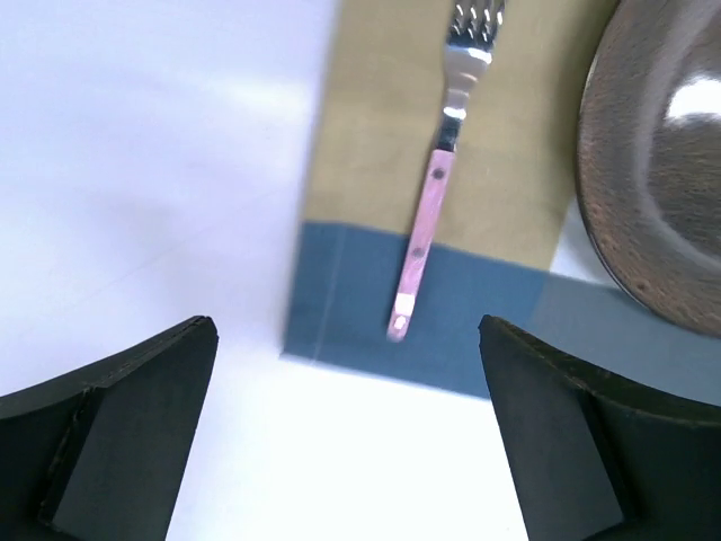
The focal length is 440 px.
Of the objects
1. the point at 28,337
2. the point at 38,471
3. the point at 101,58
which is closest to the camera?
the point at 38,471

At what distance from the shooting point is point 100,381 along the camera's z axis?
0.292 ft

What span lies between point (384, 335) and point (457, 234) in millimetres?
78

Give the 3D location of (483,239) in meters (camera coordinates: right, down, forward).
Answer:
(0.069, -0.022, 0.255)

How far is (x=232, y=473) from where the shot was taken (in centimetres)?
33.8

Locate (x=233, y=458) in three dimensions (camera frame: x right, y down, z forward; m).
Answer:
(-0.098, 0.137, 0.332)

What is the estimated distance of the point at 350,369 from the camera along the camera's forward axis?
29.3 centimetres

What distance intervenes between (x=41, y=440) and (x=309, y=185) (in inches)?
7.77

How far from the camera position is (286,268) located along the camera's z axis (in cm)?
27.1

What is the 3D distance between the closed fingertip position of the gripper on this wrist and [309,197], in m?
0.12

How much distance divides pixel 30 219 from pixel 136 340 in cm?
9.9

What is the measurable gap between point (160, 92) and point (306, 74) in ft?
0.27

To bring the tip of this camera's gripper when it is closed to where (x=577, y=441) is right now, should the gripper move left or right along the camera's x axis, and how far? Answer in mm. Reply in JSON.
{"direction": "right", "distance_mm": 46}

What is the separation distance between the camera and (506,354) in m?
0.12

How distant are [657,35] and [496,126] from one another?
0.08 meters

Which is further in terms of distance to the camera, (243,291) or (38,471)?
(243,291)

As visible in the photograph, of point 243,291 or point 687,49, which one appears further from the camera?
point 243,291

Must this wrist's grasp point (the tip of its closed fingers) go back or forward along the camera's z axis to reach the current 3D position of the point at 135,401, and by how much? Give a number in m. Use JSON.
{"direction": "back", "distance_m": 0.051}

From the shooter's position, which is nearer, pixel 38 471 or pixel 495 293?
pixel 38 471

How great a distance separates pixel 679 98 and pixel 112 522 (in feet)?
0.93

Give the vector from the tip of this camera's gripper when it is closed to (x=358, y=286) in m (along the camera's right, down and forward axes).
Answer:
(0.003, -0.010, 0.121)

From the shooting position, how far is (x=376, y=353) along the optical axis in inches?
11.30

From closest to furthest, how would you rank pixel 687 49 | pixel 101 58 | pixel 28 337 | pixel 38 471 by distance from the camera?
pixel 38 471 → pixel 687 49 → pixel 101 58 → pixel 28 337

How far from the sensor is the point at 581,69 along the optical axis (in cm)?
22.1

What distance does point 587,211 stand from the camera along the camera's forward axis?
227 mm

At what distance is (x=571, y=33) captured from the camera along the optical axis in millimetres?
215

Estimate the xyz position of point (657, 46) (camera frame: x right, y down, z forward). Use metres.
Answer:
(0.140, -0.109, 0.207)
